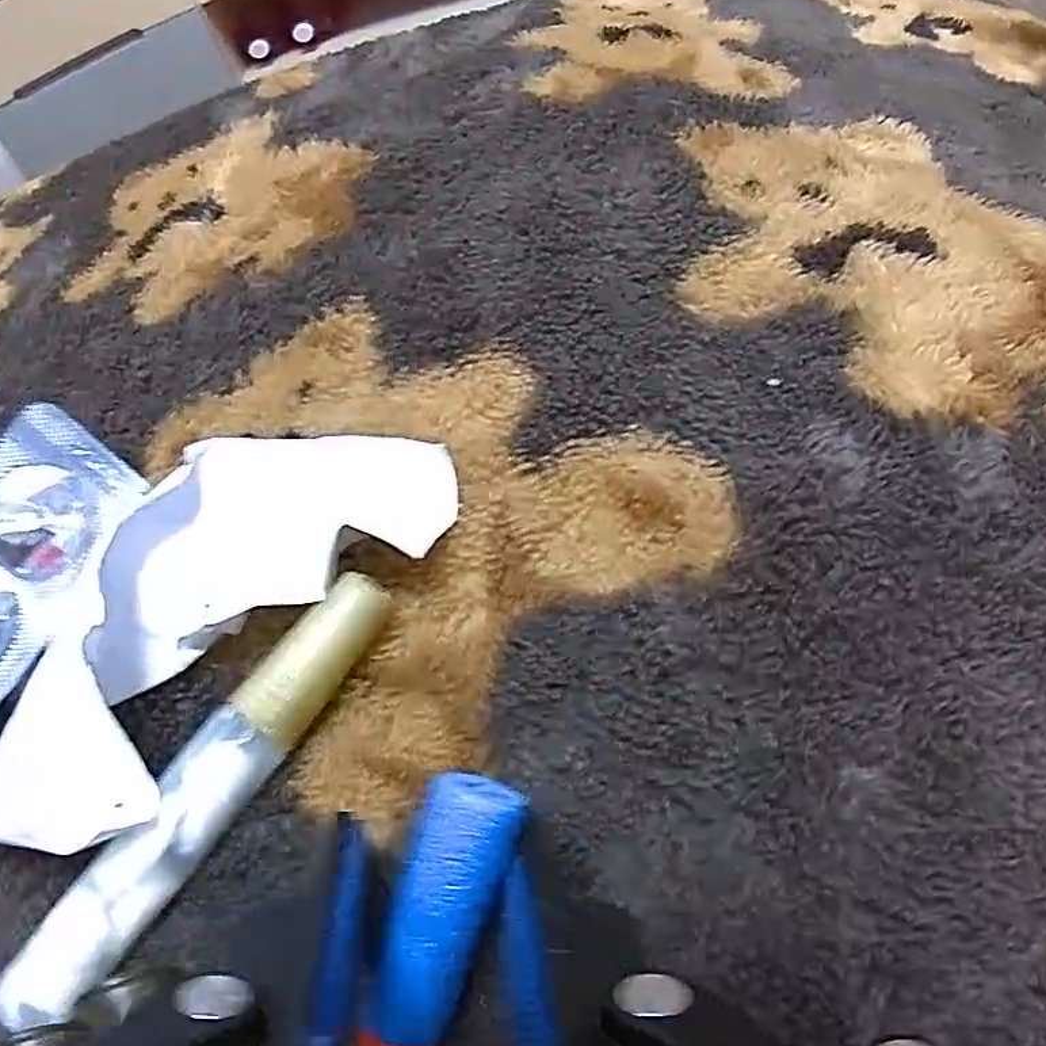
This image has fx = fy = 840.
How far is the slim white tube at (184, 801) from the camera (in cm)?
13.8
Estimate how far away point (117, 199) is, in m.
0.285
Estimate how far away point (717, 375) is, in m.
0.153
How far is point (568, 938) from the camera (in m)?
0.090
